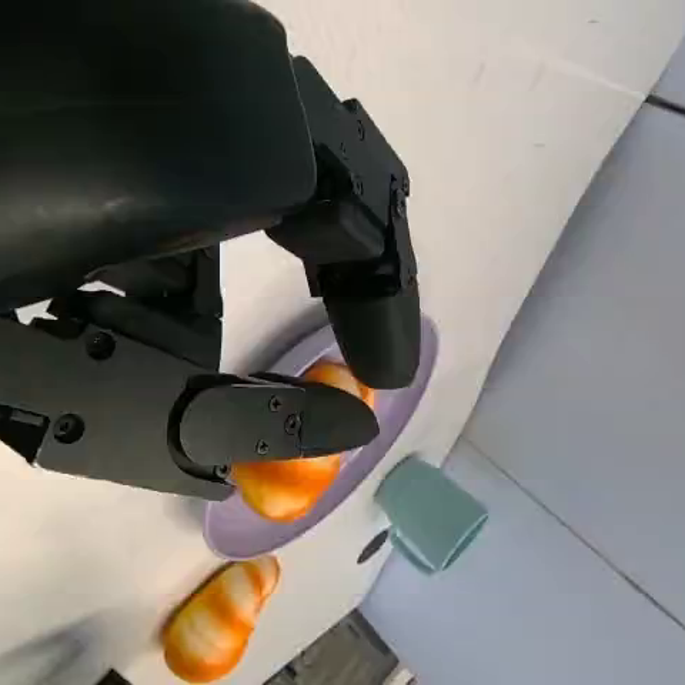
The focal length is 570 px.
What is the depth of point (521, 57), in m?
0.297
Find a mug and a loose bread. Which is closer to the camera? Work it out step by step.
Mug: pixel (431, 517), depth ≈ 51.8 cm
Loose bread: pixel (216, 621), depth ≈ 38.3 cm
Depths: 38.3 < 51.8
Answer: loose bread
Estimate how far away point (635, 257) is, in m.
0.481
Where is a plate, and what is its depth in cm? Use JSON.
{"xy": [397, 428], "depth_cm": 42.1}
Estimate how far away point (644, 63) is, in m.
0.416
